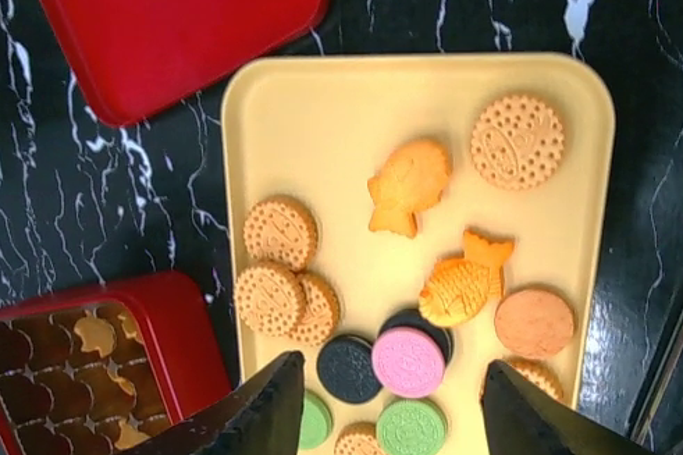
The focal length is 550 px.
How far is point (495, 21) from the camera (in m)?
0.273
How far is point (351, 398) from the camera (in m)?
0.352
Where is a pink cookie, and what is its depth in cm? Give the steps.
Location: (406, 358)
Edges: (373, 362), (444, 362)
Span in pixels = 444 - 373 = 71 px
Actual span: about 4.4 cm
Depth = focal length * actual span / span in pixels = 550 * 4.4 / 71 = 34.1 cm
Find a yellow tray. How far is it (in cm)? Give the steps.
Location: (313, 124)
Edges: (226, 183), (600, 232)
Span in pixels = sqrt((600 - 226)^2 + (232 - 183)^2) = 377 px
Actual span: about 22.0 cm
Depth = focal length * actual span / span in pixels = 550 * 22.0 / 377 = 32.1 cm
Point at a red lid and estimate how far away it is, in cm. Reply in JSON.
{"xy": [149, 31], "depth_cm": 33.6}
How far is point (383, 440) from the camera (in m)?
0.351
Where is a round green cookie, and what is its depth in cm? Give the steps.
Location: (412, 430)
Edges: (377, 432), (445, 432)
Span in pixels = 445 - 377 = 68 px
Actual span: about 4.4 cm
Depth = focal length * actual span / span in pixels = 550 * 4.4 / 68 = 35.6 cm
